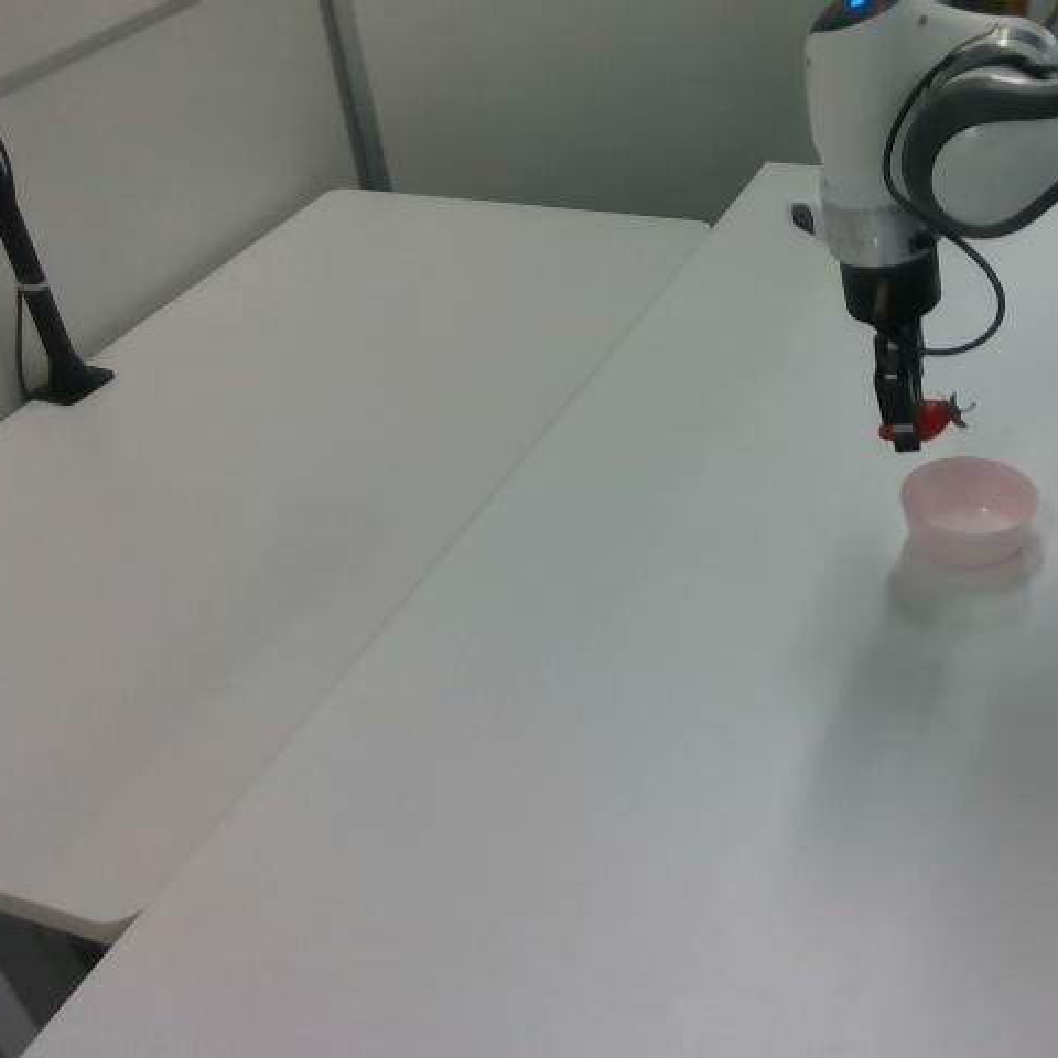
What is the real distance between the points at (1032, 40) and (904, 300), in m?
0.203
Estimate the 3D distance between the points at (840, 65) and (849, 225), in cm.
11.8
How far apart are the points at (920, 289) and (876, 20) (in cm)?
20.5
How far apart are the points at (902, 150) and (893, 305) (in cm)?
12.2
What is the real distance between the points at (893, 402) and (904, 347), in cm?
4.3
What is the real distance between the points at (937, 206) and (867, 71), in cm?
11.3
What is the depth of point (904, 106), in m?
0.911
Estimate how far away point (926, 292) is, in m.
1.010
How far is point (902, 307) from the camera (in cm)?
100.9
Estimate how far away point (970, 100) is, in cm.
82.0
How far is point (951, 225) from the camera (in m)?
0.869
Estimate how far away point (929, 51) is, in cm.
89.8
